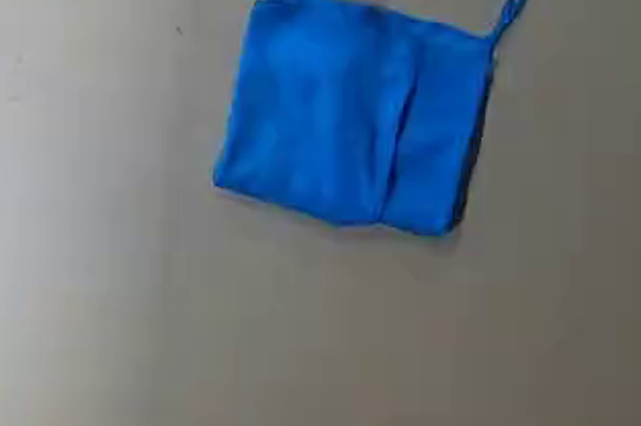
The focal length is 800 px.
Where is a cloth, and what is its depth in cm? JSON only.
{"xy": [359, 99], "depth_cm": 54.4}
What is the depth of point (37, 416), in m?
0.596
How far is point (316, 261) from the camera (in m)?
0.572
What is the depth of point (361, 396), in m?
0.583
